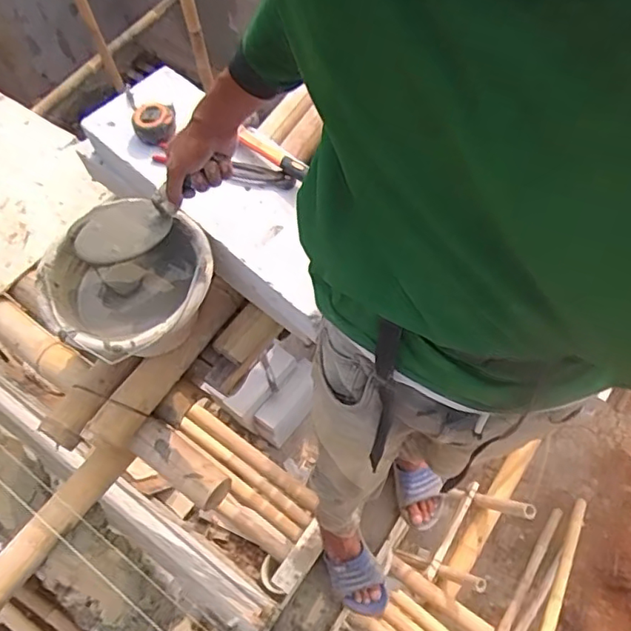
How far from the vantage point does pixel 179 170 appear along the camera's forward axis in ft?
2.428

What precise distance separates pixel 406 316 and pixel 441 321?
32 mm

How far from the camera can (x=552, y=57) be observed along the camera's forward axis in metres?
0.212

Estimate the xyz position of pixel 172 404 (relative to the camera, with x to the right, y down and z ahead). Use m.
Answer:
(-0.245, 0.152, 0.976)

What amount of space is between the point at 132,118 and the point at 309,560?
74.44 inches

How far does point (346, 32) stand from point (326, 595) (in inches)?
50.81

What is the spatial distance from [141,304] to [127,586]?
466mm

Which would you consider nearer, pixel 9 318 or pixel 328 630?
pixel 9 318

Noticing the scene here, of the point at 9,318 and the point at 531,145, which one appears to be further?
the point at 9,318

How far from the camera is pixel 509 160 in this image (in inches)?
10.45

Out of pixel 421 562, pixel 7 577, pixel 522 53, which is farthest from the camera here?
pixel 421 562

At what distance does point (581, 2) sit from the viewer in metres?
0.193

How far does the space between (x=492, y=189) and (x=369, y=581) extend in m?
1.218

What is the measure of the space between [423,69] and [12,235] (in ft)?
3.640

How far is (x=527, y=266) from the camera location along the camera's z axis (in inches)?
12.77

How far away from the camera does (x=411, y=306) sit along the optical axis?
46.4 centimetres

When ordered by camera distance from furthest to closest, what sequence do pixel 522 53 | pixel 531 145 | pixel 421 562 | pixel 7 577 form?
pixel 421 562, pixel 7 577, pixel 531 145, pixel 522 53

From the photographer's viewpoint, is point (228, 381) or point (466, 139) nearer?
point (466, 139)

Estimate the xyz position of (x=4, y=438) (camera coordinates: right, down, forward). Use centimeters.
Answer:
(-58.8, 23.3, 107.6)

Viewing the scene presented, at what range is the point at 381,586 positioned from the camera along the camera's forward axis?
4.303 ft

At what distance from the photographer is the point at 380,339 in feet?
1.685

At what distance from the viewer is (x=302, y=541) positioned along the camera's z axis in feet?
7.680

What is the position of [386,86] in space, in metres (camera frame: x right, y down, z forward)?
(0.035, -0.112, 0.279)
